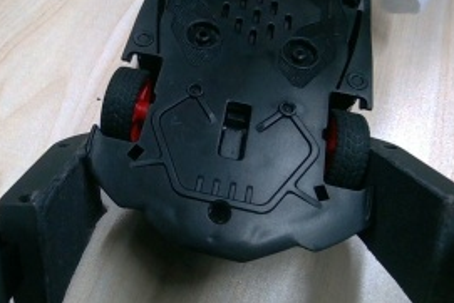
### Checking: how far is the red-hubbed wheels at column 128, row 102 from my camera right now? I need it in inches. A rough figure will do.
~3 in

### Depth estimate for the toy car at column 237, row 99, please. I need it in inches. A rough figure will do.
~3 in

